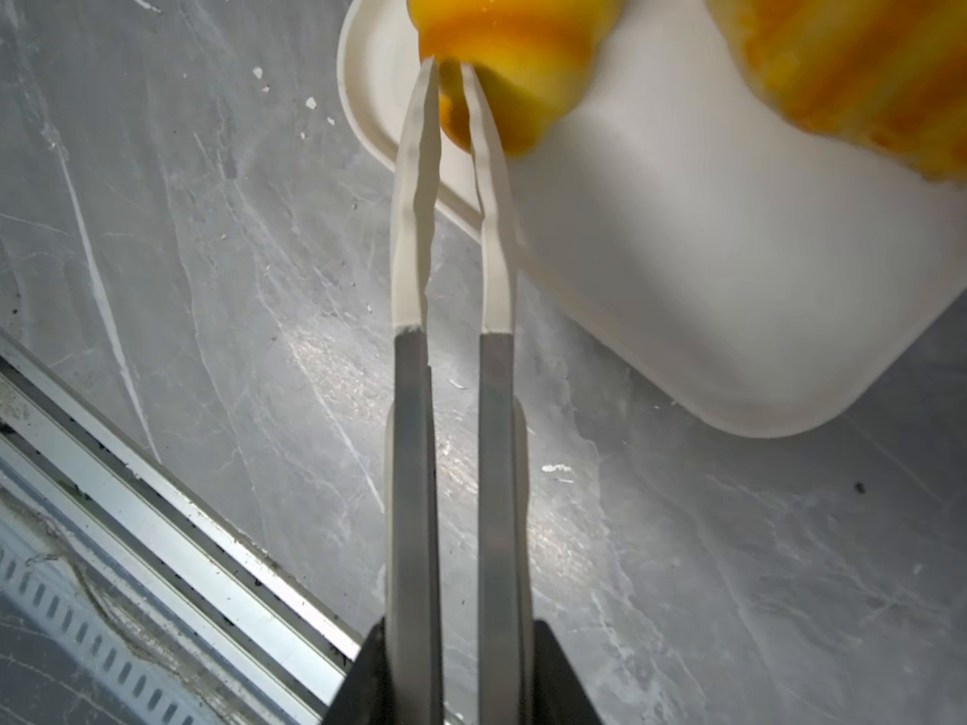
- gripper advance to level with the tray at column 723, row 278: 10 cm
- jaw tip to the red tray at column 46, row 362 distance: red tray not visible
